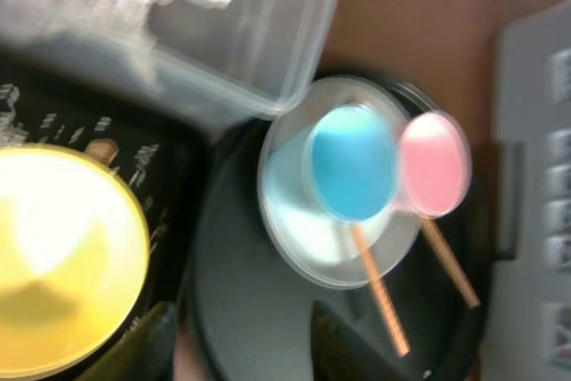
Input: If you push the light-blue cup sideways from its right side, as seen from the camera, does it move toward the gripper or away from the gripper?
Output: toward the gripper
Input: Say the yellow bowl located at column 25, row 239 is blown leftward. Does it drift toward the edge or the middle of the image?
Output: the edge
Input: If you covered the left half of this photo with your hand, would most of the black tray located at column 143, row 130 still be visible?
Output: no
